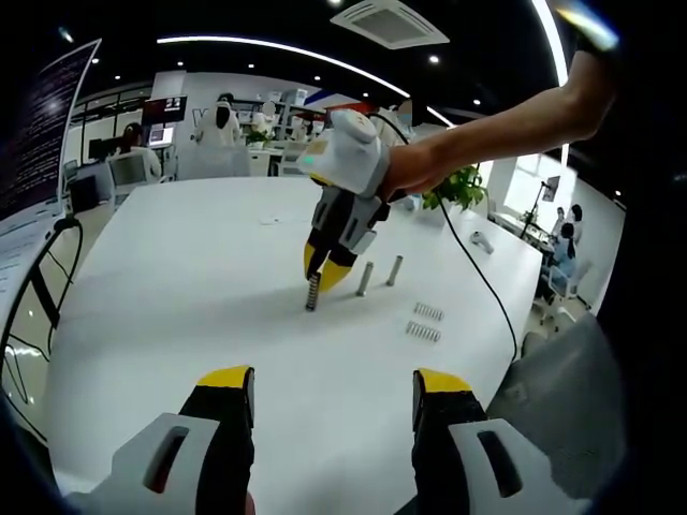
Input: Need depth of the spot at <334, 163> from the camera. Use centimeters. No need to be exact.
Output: ~19 centimeters.
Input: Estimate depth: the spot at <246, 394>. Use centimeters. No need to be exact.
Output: ~7 centimeters.
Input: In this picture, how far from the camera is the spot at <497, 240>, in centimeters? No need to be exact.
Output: ~103 centimeters.
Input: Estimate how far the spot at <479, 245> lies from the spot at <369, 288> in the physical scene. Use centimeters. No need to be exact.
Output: ~71 centimeters.
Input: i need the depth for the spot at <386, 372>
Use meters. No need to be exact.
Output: ~0.24 meters.
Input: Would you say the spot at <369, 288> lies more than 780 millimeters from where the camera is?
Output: No.
